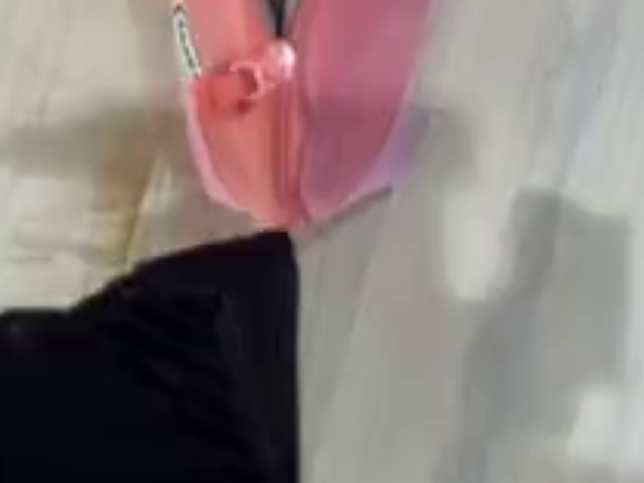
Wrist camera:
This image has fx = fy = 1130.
what is distance of the spot at pixel x=490, y=97 to the camera
[m]
0.440
What's the camera depth reading for the spot at pixel x=565, y=91 in m?
0.441
What's the distance to the spot at pixel x=481, y=363 from the camera position in m?
0.441
